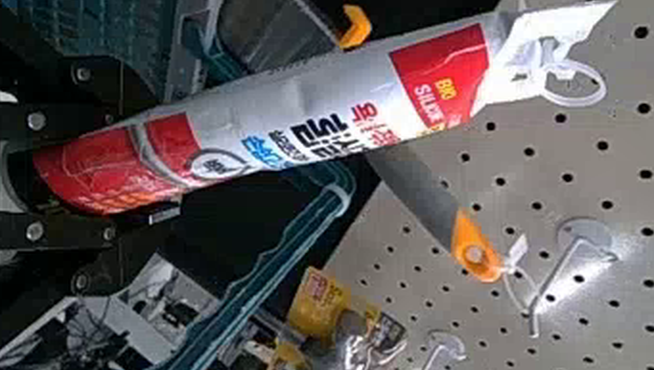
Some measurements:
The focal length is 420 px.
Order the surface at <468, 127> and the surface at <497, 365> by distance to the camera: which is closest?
The surface at <468, 127>.
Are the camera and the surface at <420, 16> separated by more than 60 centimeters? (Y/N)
N.
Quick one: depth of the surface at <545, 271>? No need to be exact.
Approximately 29 centimeters.
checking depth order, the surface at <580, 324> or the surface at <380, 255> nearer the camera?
The surface at <580, 324>.
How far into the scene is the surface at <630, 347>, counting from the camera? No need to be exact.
Approximately 29 centimeters.
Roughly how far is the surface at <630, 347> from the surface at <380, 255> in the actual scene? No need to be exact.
Approximately 20 centimeters.
